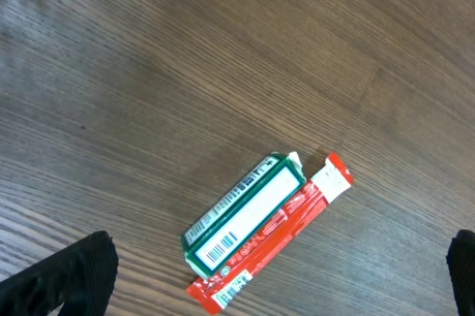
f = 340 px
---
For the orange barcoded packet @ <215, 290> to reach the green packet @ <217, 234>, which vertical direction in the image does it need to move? up
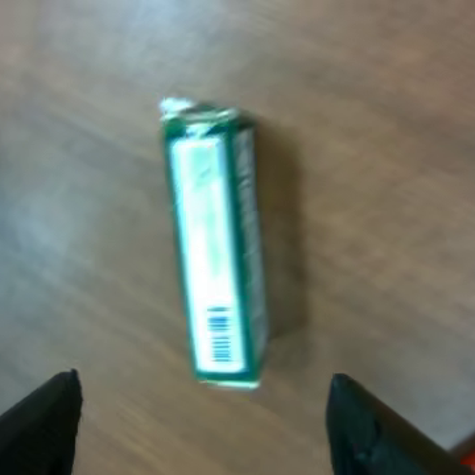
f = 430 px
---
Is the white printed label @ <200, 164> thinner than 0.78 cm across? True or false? false
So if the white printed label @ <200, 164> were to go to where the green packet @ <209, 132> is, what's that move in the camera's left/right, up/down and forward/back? right 0.3 cm, up 1.0 cm and back 0.3 cm
